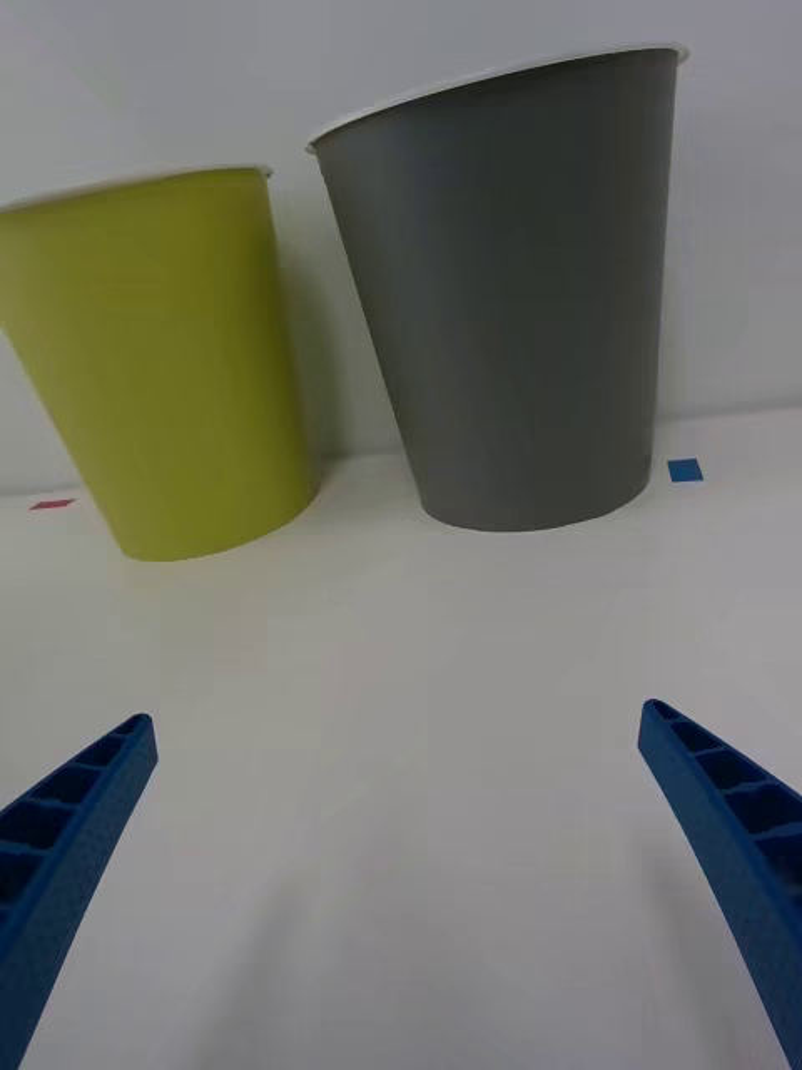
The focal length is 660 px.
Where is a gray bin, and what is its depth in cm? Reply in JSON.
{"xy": [508, 276], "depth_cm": 32.3}
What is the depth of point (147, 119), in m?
0.48
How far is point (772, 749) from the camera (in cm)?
21.9
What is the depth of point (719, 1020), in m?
0.15
